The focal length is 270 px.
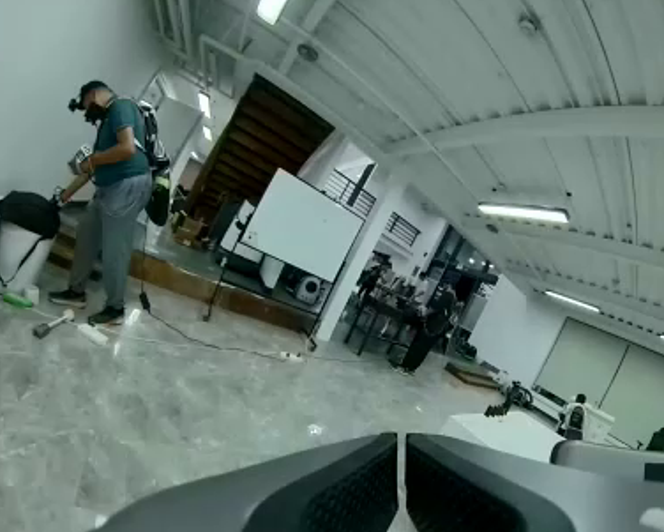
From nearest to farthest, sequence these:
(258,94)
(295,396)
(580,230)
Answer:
1. (295,396)
2. (580,230)
3. (258,94)

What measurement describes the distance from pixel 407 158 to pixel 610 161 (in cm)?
257.9

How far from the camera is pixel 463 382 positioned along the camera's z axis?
467.2 cm

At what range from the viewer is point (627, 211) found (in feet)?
5.17

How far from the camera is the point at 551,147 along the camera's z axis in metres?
1.77

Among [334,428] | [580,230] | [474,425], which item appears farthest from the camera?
[580,230]

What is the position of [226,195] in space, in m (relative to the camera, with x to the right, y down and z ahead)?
(-1.919, -1.288, 4.910)

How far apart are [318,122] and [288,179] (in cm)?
143.0

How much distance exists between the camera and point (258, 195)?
16.217 feet

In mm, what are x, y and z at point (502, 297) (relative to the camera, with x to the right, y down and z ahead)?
(4365, 736, 5884)

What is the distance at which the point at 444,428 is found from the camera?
1270 millimetres

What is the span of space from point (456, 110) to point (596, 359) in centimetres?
586.4

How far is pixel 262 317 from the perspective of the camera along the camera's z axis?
10.982ft

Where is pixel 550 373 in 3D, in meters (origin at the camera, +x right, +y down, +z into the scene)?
(4.954, 2.425, 4.429)

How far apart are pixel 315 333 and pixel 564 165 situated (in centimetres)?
349.4

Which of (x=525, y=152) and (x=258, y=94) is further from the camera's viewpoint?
(x=258, y=94)

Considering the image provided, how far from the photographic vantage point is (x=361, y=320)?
14.245 feet

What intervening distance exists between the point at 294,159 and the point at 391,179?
162.1cm

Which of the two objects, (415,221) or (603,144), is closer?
(603,144)

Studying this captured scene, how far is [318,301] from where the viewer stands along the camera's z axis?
4.19 metres

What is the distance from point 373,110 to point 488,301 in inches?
217.43

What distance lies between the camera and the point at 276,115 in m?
3.72
